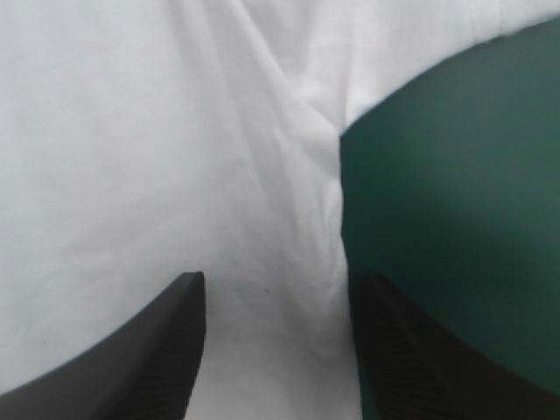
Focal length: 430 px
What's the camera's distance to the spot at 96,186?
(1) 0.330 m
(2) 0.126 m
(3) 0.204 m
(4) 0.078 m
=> (2) 0.126 m
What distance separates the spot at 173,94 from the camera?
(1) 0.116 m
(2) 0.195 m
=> (1) 0.116 m
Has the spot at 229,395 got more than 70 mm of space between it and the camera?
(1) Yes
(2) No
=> (1) Yes
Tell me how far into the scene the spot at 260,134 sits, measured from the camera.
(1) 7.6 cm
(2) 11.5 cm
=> (2) 11.5 cm
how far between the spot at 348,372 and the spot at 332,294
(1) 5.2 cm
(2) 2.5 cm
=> (2) 2.5 cm
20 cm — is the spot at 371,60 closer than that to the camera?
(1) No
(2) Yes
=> (2) Yes
